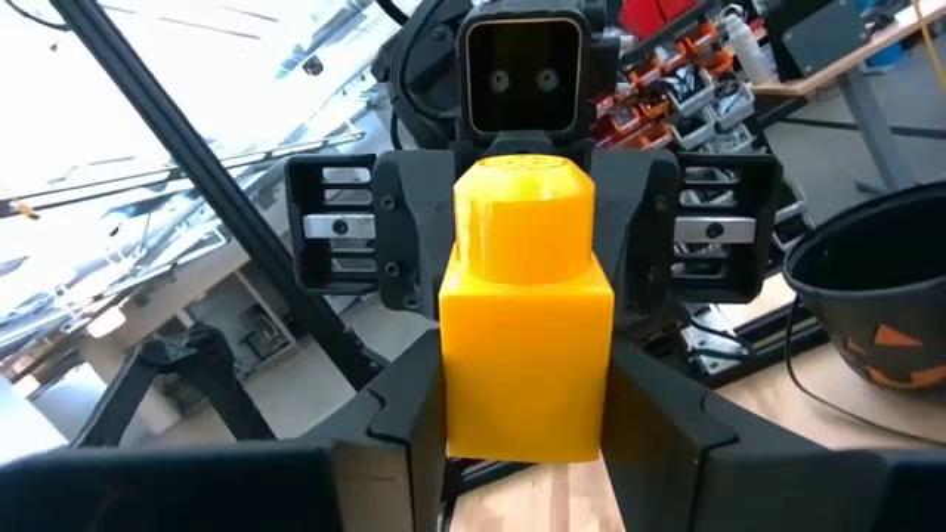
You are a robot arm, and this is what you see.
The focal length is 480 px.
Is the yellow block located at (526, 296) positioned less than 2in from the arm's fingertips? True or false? true
